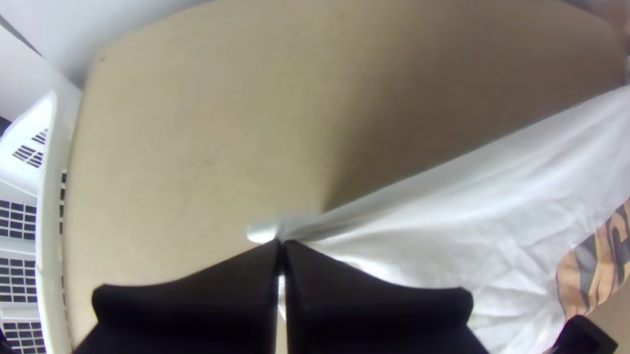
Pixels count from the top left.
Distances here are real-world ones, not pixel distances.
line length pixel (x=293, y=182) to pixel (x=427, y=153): 9.4cm
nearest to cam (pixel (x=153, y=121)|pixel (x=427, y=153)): Pixel (x=427, y=153)
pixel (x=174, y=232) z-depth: 18.0cm
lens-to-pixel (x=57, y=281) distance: 16.9cm
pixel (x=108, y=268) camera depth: 17.8cm
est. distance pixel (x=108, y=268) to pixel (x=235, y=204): 13.5cm
